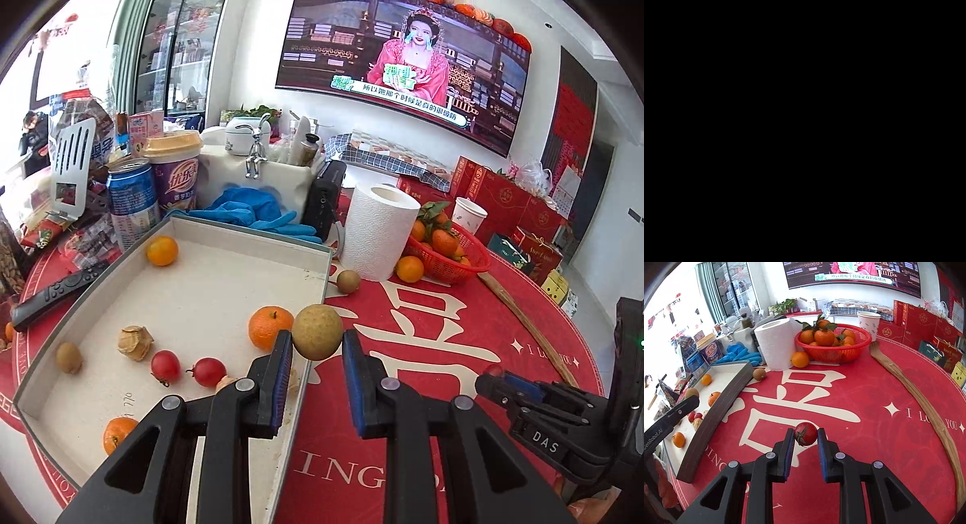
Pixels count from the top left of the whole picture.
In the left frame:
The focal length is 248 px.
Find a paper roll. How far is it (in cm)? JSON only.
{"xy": [378, 229], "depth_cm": 25.3}
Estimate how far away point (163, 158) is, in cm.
22.5
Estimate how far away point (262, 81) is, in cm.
145.8
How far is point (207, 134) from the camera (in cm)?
31.6
